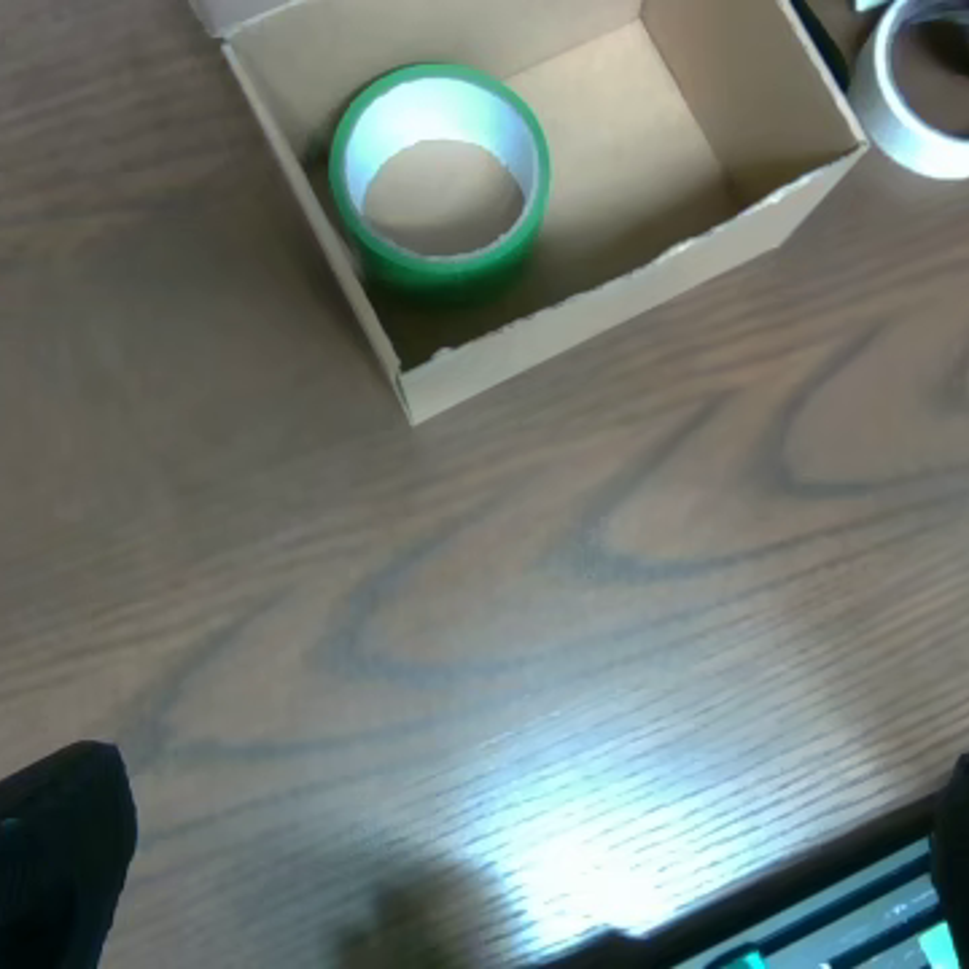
To switch this shot from landscape to portrait, suppose you rotate it a quarter turn to the left, counterclockwise. Would the green roll at (434,103) then sit below or above the white tape roll at (943,157)?
Answer: below
If the image's left-right axis were reversed, which side of the white tape roll at (943,157) would the green roll at (434,103) be on: right or left?
Answer: right
